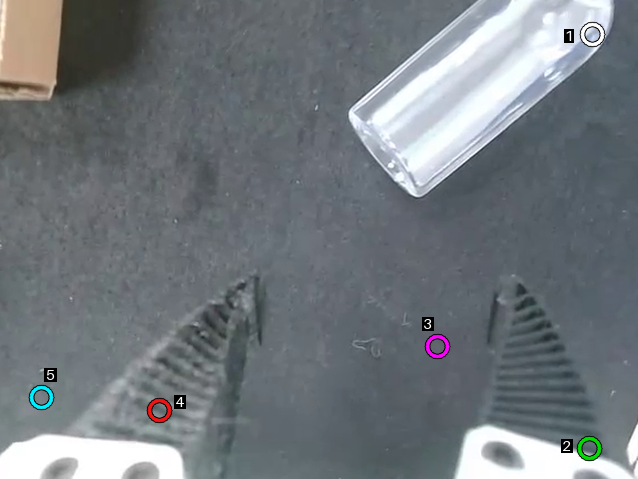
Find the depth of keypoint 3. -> ~23.1 centimeters
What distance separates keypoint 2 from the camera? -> ~8.0 centimeters
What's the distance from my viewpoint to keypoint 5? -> ~21.7 centimeters
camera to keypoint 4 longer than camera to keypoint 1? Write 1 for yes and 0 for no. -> 0
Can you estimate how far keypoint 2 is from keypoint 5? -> ~21.6 centimeters
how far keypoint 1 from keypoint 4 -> ~20.5 centimeters
